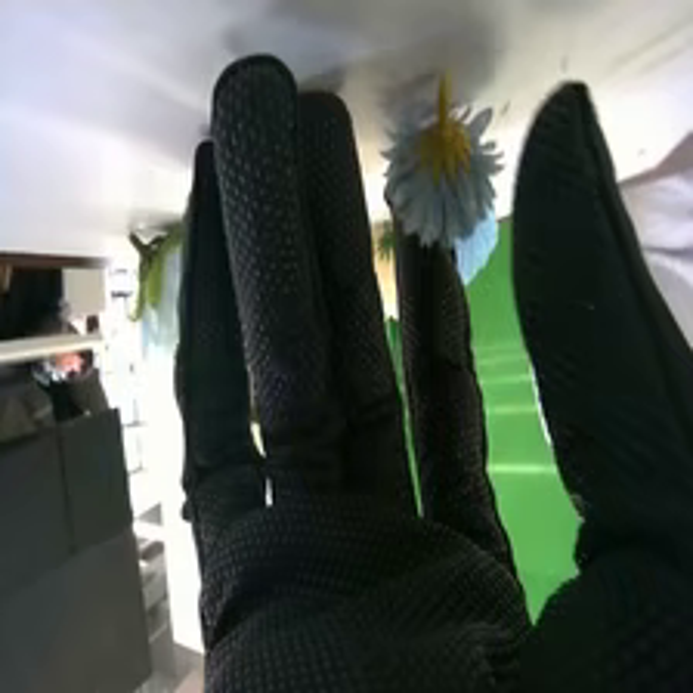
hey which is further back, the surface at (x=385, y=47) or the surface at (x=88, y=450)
surface at (x=88, y=450)

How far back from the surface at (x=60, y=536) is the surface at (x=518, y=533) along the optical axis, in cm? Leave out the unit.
62.3

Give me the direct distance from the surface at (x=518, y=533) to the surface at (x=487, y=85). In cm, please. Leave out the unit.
149.1

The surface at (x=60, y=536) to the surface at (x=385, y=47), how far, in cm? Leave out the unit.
96.9

